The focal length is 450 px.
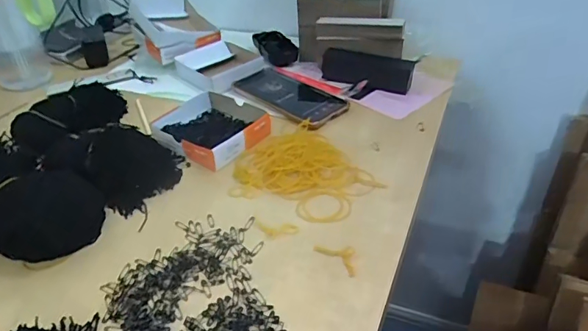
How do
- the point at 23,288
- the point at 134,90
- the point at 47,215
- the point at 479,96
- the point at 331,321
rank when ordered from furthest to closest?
the point at 134,90 → the point at 479,96 → the point at 47,215 → the point at 23,288 → the point at 331,321

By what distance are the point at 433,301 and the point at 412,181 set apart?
0.722 m

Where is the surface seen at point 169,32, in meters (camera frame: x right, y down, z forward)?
(-0.201, -0.214, 0.724)

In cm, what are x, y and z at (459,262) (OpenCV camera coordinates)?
(37.2, 21.9, 101.1)

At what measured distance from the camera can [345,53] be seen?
0.679 m

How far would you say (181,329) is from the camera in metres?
0.337

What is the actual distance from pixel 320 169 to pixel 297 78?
24.2 centimetres

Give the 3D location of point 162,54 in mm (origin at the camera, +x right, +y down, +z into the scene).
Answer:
(-208, -176, 713)

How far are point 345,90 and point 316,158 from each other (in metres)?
0.195

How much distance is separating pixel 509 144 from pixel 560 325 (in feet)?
0.987

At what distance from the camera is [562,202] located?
76.0cm

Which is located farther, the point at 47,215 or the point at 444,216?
the point at 444,216

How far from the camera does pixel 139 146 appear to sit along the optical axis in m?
0.502

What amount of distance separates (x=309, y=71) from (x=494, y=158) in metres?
0.363

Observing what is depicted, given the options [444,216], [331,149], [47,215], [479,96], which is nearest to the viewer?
[47,215]

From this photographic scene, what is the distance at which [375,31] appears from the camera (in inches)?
26.28

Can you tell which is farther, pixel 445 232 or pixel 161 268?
pixel 445 232

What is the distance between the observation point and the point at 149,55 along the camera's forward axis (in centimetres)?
75.1

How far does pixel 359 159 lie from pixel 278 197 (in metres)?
0.114

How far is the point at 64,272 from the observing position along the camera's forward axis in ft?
1.295

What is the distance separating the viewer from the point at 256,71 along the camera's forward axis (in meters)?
0.701

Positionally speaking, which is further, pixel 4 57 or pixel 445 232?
pixel 445 232

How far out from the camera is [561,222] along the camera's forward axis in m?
0.740
